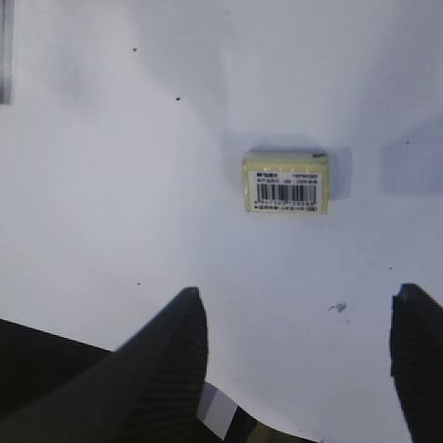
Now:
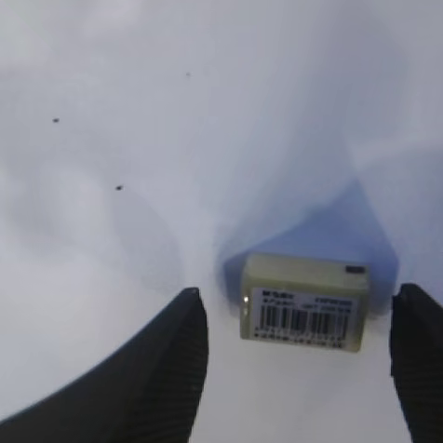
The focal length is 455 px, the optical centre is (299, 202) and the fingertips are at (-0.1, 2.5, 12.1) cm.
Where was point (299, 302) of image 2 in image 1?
[281, 178]
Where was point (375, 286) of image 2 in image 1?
[333, 165]
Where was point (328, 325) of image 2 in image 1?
[303, 194]
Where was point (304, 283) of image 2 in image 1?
[284, 165]
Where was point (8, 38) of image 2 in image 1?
out of view
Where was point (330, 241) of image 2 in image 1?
[304, 136]
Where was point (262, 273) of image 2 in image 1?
[256, 161]
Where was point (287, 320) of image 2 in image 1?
[275, 193]
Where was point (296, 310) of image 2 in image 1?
[280, 185]
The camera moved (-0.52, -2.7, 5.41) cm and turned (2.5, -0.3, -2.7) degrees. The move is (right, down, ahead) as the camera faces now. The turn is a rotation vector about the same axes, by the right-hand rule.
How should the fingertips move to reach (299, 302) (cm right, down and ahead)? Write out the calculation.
Same point in image 1: (281, 178)
Lens distortion: small
With the camera's turn undone = (281, 178) rotated by (-2.5, 0.3, 2.7) degrees = (284, 197)
Shift in y = 197 - 302 = -105 px
Pixels from centre = 197 - 202 = -5 px
Depth = (focal length · move down - pixels from centre · move ahead) / shift = (455 · (-2.7) - (-5) · 5.41) / (-105) = (-1228.5 - (-27.05)) / (-105) = -1201.45 / (-105) = 11.4 cm
Right of the camera = (x - centre x) · depth / focal length = (299 - 299) · 11.4 / 455 = 0.0 cm
Down from the camera = (y - centre y) · depth / focal length = (302 - 202) · 11.4 / 455 = 2.5 cm
From the fingertips = (right, down, depth) - fingertips = (0.0, 2.5, 11.4) - (-0.1, 2.5, 12.1) = (0.1, 0.0, -0.7) cm
Between the fingers? yes
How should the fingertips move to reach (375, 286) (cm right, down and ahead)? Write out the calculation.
Same point in image 1: (333, 165)
Lens distortion: small
With the camera's turn undone = (333, 165) rotated by (-2.5, 0.3, 2.7) degrees = (337, 187)
Shift in y = 187 - 286 = -99 px
Pixels from centre = 187 - 202 = -15 px
Depth = (focal length · move down - pixels from centre · move ahead) / shift = (455 · (-2.7) - (-15) · 5.41) / (-99) = (-1228.5 - (-81.15)) / (-99) = -1147.35 / (-99) = 11.6 cm
Right of the camera = (x - centre x) · depth / focal length = (375 - 299) · 11.6 / 455 = 1.9 cm
Down from the camera = (y - centre y) · depth / focal length = (286 - 202) · 11.6 / 455 = 2.1 cm
From the fingertips = (right, down, depth) - fingertips = (1.9, 2.1, 11.6) - (-0.1, 2.5, 12.1) = (2.0, -0.4, -0.5) cm
Between the fingers? maybe
